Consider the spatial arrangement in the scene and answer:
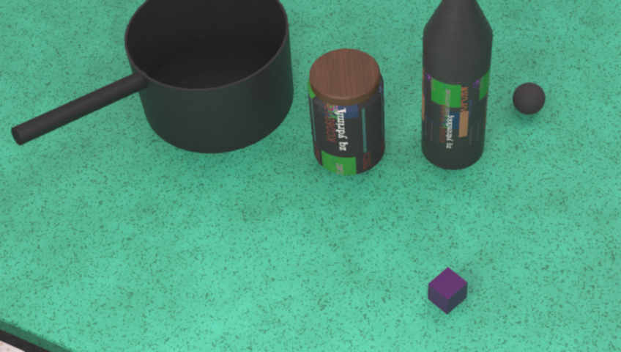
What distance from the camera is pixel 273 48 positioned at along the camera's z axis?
1.457 meters

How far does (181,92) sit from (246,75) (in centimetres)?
17.7

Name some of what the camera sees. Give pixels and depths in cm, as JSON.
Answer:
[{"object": "block", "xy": [447, 290], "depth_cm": 119.0}, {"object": "jar", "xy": [346, 111], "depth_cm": 124.7}]

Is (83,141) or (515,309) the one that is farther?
(83,141)

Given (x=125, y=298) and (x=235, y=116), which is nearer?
(x=125, y=298)

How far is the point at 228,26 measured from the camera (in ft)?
4.824

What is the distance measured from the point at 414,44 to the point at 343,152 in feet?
0.810

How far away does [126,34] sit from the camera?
1.353 metres

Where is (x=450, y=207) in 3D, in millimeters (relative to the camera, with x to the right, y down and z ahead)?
(162, 36, 1299)

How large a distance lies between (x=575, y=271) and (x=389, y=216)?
0.219 m

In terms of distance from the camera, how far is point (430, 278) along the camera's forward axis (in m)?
1.238

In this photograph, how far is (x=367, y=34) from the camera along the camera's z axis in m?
1.492

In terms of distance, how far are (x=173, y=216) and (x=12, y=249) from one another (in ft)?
0.623

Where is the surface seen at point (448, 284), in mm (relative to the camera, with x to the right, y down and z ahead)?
(148, 116, 1196)

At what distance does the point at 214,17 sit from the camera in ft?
4.790

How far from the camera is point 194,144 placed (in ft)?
4.480

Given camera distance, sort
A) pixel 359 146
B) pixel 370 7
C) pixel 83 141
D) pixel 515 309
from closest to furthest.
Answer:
pixel 515 309
pixel 359 146
pixel 83 141
pixel 370 7

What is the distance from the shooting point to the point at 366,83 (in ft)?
4.087
